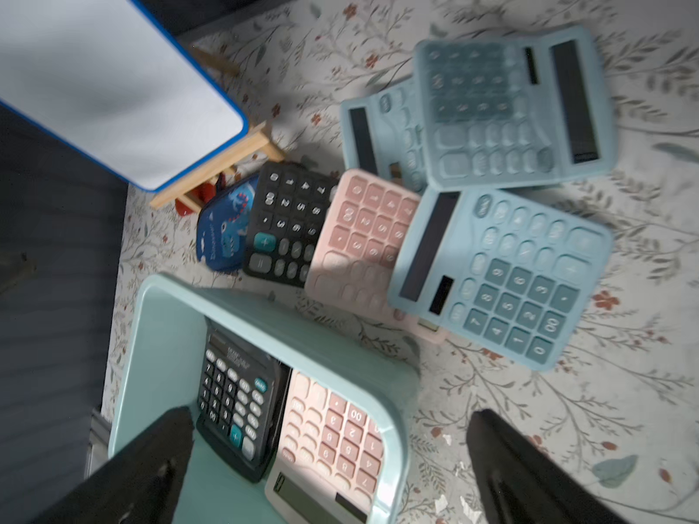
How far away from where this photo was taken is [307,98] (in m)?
0.387

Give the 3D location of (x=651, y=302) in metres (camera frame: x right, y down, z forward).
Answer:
(0.230, 0.029, 0.239)

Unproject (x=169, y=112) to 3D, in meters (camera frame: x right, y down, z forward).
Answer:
(-0.188, -0.146, 0.292)

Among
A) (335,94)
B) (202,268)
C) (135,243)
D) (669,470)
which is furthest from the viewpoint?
(135,243)

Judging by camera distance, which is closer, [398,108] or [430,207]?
[430,207]

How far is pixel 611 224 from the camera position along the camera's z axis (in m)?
0.252

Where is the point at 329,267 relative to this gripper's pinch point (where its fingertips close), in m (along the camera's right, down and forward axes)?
(-0.014, -0.045, 0.173)

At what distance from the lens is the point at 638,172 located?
247 mm

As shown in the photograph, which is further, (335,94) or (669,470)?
(335,94)

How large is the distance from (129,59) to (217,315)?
9.01 inches

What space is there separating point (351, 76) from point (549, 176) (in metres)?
0.248

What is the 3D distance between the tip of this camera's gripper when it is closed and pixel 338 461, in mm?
236

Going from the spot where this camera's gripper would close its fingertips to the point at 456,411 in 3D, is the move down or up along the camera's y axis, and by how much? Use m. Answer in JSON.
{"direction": "down", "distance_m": 0.086}

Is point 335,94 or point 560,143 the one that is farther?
point 335,94

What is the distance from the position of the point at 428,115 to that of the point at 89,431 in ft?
2.774

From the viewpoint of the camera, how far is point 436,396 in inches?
11.90

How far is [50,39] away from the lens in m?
0.234

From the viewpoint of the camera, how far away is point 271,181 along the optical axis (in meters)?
0.302

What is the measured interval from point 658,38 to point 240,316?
393 mm

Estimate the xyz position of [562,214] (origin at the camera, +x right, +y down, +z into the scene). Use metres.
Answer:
(0.170, -0.036, 0.245)

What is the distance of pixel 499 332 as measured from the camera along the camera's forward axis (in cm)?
25.9

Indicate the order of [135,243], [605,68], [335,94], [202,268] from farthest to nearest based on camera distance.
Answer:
[135,243], [202,268], [335,94], [605,68]

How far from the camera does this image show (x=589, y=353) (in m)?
0.254

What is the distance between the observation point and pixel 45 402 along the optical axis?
0.530 meters

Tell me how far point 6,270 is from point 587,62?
1.641 feet

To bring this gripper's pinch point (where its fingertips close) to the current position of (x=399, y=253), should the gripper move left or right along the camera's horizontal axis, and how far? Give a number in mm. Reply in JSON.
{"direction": "right", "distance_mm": 48}

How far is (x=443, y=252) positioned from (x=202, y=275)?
38.7 cm
